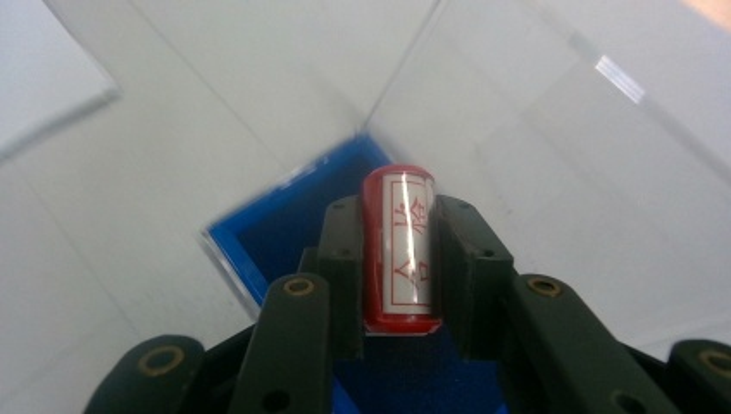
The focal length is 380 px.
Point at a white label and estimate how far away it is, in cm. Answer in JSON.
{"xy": [407, 188], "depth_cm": 9.3}
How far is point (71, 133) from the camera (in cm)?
17.6
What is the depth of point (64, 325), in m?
0.15
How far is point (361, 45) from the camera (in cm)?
21.7
